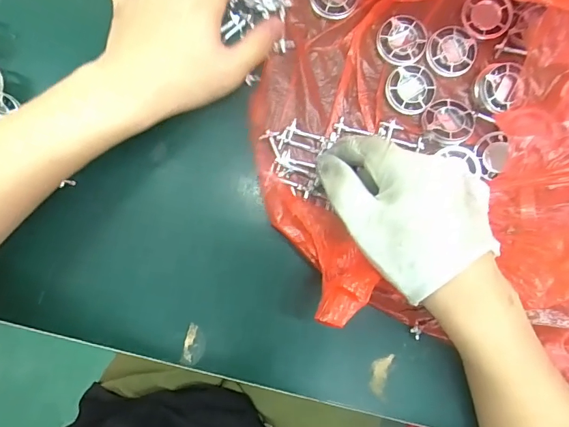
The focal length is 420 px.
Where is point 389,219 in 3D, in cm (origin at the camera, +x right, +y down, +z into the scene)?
(6.5, 0.4, 25.5)

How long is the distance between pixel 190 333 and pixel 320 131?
18.7cm

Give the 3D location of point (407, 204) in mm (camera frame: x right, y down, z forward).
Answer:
(74, -6, 249)

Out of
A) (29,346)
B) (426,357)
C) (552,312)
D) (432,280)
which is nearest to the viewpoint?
(432,280)

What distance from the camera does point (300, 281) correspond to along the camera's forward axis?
0.329 m

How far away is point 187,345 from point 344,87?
237mm

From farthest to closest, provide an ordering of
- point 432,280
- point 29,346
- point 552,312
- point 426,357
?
point 29,346, point 426,357, point 552,312, point 432,280

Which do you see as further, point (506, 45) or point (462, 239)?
point (506, 45)

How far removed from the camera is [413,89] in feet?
1.070

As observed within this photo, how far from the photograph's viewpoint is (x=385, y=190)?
0.858 feet

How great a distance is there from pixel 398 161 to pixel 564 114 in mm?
145

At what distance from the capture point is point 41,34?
334 millimetres

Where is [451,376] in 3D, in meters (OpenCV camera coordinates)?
(0.128, 0.125, 0.320)

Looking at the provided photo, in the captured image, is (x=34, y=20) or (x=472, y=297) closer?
(x=472, y=297)

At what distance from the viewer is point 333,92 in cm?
33.4

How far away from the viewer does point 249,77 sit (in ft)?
1.080

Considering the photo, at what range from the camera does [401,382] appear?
12.99 inches

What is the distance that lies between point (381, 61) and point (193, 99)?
15.3cm

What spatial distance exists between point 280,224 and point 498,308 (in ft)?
0.498

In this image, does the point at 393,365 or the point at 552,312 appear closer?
the point at 552,312

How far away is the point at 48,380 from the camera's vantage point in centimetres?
109.7

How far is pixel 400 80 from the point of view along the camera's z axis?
1.070ft

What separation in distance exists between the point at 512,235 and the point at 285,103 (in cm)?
19.6
